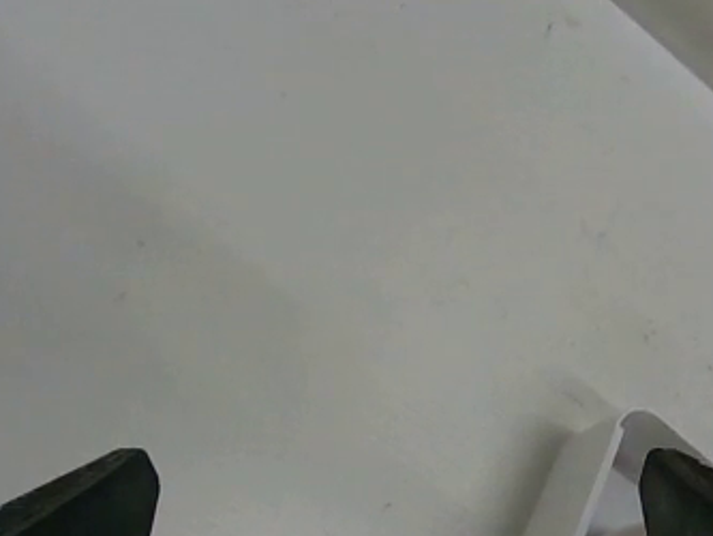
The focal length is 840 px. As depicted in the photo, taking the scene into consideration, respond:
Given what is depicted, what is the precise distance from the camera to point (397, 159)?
1.334ft

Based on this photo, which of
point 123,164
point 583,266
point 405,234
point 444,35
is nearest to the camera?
point 123,164

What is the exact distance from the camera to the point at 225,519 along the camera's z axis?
0.973 feet

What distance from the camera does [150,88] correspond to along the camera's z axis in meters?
0.368

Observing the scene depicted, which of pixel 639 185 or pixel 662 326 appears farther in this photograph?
pixel 639 185

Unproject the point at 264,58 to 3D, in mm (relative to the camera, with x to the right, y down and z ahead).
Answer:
(-41, -94, 401)

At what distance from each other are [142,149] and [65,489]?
250 mm

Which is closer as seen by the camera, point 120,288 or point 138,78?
point 120,288

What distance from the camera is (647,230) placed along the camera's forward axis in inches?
18.10

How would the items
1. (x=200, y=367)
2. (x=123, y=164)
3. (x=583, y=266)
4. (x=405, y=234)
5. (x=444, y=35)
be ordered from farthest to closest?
(x=444, y=35) → (x=583, y=266) → (x=405, y=234) → (x=123, y=164) → (x=200, y=367)

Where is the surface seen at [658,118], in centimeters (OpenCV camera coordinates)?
(18.4, -9.0, 50.9)

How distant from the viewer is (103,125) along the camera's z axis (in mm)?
351

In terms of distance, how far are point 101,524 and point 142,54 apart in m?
0.283

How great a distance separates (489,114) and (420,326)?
0.138m

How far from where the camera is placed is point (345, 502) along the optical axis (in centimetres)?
31.8

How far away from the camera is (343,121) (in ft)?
1.324

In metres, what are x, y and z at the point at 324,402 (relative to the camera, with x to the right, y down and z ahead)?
(-0.013, 0.054, 0.333)

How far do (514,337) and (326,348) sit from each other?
97mm

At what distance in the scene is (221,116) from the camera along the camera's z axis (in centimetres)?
37.6

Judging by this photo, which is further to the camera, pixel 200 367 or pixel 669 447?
pixel 669 447

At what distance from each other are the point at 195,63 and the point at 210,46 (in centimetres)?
1.3

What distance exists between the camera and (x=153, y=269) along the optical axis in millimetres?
331

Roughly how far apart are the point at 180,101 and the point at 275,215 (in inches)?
2.45
